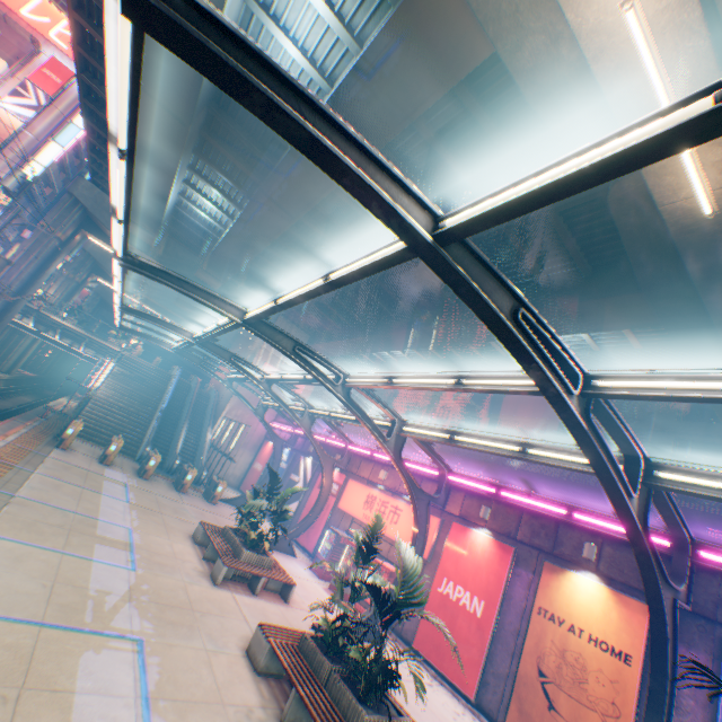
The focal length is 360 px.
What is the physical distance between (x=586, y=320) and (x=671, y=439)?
2080cm

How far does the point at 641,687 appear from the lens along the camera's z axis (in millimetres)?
8203

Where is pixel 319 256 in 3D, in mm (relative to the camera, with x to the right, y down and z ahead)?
(-2563, -6495, 22469)

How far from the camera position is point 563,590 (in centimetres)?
1009

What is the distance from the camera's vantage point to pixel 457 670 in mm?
11000

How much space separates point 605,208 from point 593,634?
12.4 m

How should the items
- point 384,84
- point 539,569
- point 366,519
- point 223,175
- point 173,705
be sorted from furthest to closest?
point 223,175, point 366,519, point 539,569, point 384,84, point 173,705

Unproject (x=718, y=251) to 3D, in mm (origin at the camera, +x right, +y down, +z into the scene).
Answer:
(8430, -2597, 8523)

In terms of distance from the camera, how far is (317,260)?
915 inches

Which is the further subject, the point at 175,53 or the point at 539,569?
the point at 539,569

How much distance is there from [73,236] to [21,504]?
959 inches

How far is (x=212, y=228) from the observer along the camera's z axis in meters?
24.8

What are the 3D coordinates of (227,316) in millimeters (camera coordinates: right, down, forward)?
(-3561, -1187, 9617)

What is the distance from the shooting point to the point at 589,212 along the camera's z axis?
41.2 ft

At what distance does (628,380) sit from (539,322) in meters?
1.62

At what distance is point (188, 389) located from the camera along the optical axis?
1296 inches

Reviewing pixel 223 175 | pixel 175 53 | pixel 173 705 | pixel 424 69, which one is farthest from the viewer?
pixel 223 175

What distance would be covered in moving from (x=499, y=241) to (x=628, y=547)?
38.5ft

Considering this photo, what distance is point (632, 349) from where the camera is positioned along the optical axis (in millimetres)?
17062

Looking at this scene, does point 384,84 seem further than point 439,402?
No

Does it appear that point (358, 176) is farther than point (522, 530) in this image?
No

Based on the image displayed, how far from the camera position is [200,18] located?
2.69 meters

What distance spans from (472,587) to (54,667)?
10975 mm
